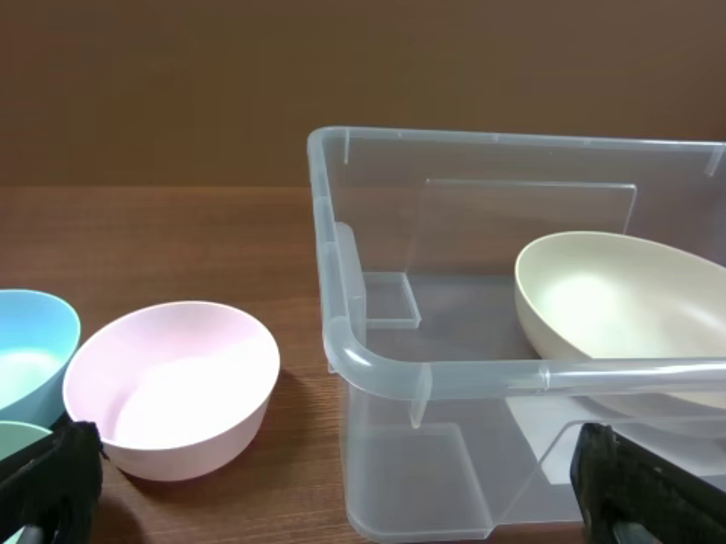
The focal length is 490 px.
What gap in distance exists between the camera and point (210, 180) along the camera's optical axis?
0.593 m

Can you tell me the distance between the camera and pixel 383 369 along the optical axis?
0.167 metres

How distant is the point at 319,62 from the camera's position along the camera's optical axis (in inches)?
21.28

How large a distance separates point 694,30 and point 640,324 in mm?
427

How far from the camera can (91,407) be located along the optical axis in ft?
0.883

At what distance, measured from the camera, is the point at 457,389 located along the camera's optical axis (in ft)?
0.543

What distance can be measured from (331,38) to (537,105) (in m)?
0.268

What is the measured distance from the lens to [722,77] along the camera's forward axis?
0.641m

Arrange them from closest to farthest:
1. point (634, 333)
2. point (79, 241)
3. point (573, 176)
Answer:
1. point (634, 333)
2. point (573, 176)
3. point (79, 241)

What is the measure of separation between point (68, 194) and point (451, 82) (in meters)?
0.463

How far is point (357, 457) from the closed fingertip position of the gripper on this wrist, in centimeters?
12.7

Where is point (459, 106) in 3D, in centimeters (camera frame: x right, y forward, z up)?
(11.5, 59.8, 20.0)

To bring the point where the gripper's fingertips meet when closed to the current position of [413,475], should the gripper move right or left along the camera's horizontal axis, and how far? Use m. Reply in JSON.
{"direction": "right", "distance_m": 0.027}

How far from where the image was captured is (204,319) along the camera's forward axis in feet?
1.055

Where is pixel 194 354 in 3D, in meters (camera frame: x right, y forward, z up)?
(-0.115, 0.329, -0.056)

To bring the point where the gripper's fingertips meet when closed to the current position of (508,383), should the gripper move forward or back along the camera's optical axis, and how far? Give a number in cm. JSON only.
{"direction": "forward", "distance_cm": 7.3}

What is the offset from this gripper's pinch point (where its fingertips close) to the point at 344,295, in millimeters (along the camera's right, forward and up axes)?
(-2, 98, 25)

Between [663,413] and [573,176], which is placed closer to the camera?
[663,413]

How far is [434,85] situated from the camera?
1.897 ft

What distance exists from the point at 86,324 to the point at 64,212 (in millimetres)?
212

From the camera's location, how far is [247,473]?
275mm

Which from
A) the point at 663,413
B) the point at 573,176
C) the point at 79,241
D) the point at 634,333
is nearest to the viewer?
the point at 663,413

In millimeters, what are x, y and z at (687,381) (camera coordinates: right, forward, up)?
(115, 178, -39)

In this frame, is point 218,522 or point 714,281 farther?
point 714,281

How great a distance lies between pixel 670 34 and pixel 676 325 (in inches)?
15.86

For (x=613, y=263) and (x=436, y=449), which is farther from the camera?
(x=613, y=263)

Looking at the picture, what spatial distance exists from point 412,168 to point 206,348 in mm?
209
